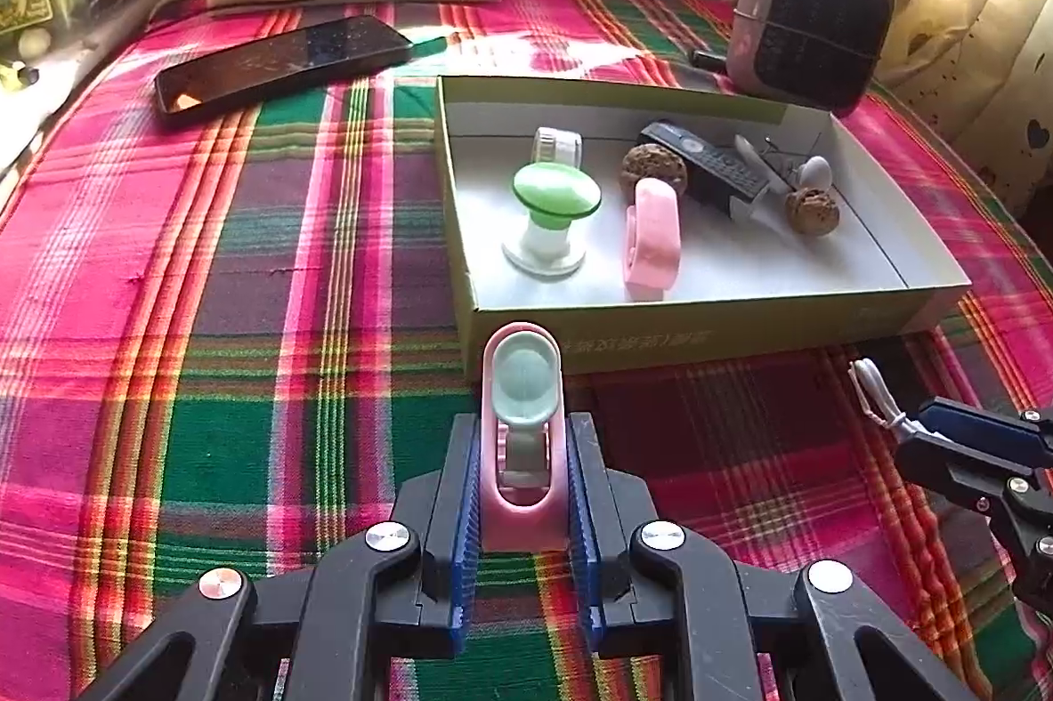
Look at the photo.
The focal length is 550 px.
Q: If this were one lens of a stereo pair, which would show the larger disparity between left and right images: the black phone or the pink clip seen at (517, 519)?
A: The pink clip.
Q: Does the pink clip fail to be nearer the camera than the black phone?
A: No.
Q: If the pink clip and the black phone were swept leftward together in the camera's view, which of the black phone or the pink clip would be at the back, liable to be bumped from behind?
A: The pink clip.
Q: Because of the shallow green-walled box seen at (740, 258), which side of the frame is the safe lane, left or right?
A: Left.
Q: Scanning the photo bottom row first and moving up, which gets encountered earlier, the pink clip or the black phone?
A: The pink clip.
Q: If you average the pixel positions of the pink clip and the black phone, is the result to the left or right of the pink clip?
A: Left.
